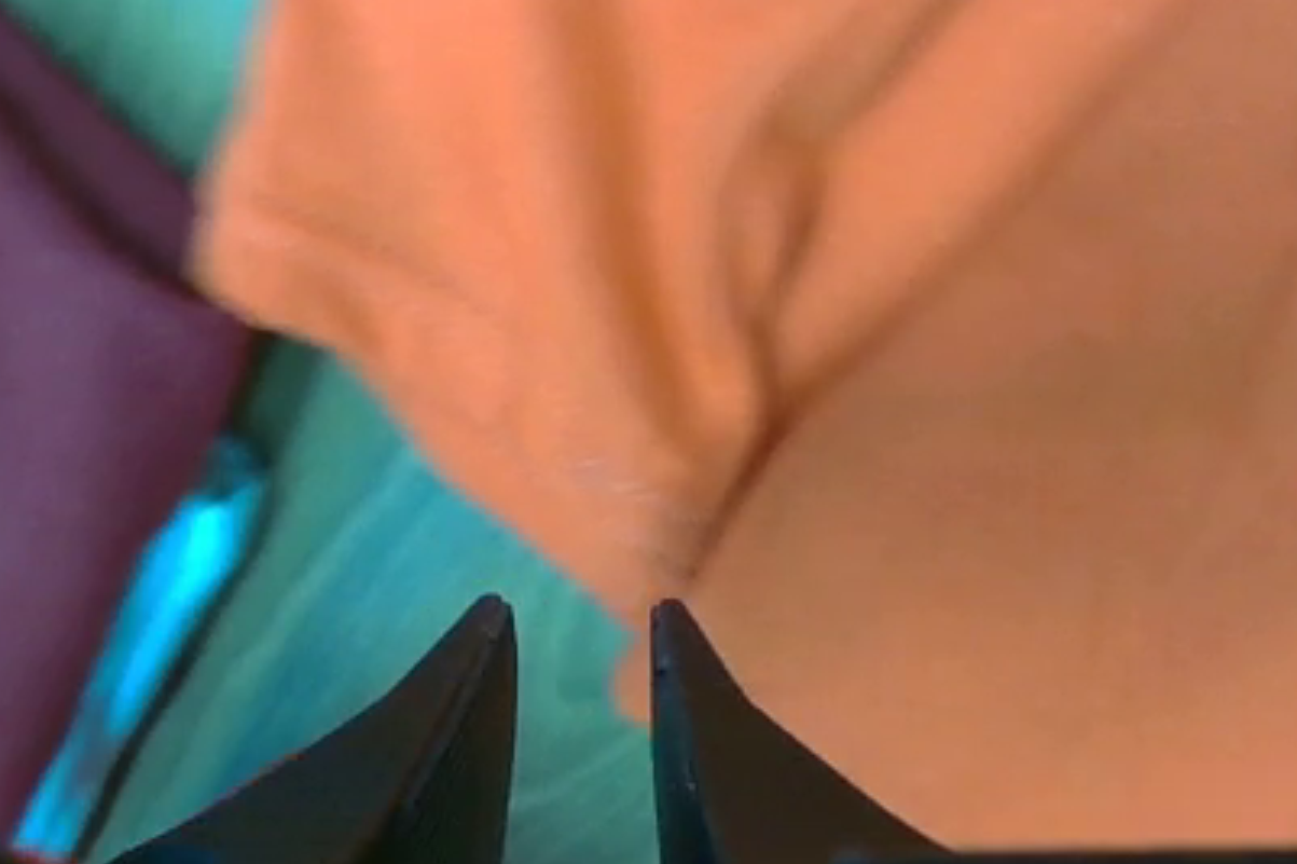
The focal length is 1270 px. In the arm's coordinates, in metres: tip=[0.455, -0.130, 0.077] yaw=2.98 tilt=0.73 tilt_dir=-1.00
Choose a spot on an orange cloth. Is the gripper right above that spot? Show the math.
Orange cloth: pixel (984, 176)
Spot straight below the gripper: (737, 504)
Gap right in the picture ≈ 0.030 m
Gap up in the picture ≈ 0.048 m
Picture right, in the arm's axes = (cos(yaw), sin(yaw)) = (cos(2.98), sin(2.98)) = (-0.987, 0.161)
Picture up, in the arm's axes = (-sin(yaw), cos(yaw)) = (-0.161, -0.987)
Move = gap right × picture right + gap up × picture up = 0.030 × (-0.987, 0.161) + 0.048 × (-0.161, -0.987) = (-0.037, -0.043) m
Target = tip + move = (0.455, -0.130) + (-0.037, -0.043) = (0.418, -0.173) m
Distance to move = √((-0.037)² + (-0.043)²) = 0.057 m
Lined up (within 0.02 m)? 0.057 ≥ 0.02, so no
